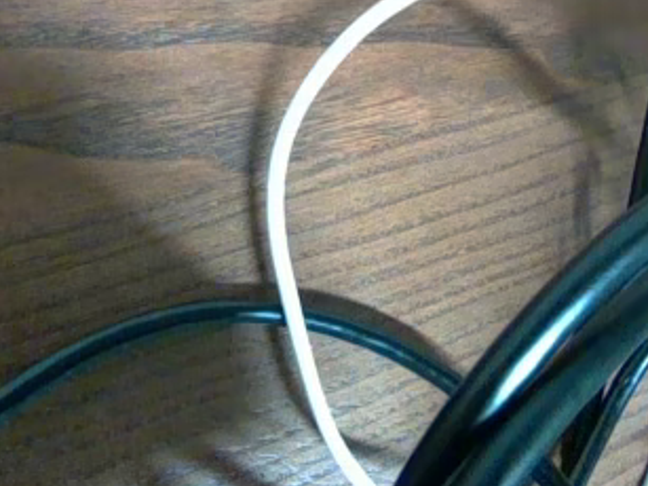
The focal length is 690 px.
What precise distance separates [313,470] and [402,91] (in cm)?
7.5

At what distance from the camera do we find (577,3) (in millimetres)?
161

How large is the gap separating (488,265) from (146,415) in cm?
7.5

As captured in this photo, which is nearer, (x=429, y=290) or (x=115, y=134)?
(x=115, y=134)

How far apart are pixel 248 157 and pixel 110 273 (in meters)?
0.031

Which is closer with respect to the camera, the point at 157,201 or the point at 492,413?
the point at 492,413

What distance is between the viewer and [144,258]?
4.54 inches

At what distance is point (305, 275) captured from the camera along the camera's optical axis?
127 mm

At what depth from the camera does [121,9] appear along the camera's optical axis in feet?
0.388

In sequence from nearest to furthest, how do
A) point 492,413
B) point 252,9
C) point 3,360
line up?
point 492,413 → point 3,360 → point 252,9

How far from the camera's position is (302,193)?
128 mm

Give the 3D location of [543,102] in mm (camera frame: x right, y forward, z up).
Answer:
(49, 154, 31)

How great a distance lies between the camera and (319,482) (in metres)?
0.124

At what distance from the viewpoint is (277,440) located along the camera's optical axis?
12.1cm

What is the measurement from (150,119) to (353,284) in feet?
0.152

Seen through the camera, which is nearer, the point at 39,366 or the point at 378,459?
the point at 39,366

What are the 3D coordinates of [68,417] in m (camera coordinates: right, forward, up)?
(-0.040, 0.108, -0.028)

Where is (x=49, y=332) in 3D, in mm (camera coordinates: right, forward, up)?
(-43, 108, -14)

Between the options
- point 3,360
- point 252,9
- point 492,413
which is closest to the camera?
point 492,413

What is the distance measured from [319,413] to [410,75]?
0.227ft

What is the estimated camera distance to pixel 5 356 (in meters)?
0.105

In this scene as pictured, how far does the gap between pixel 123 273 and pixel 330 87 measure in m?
0.052

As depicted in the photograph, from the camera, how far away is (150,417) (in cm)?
11.3
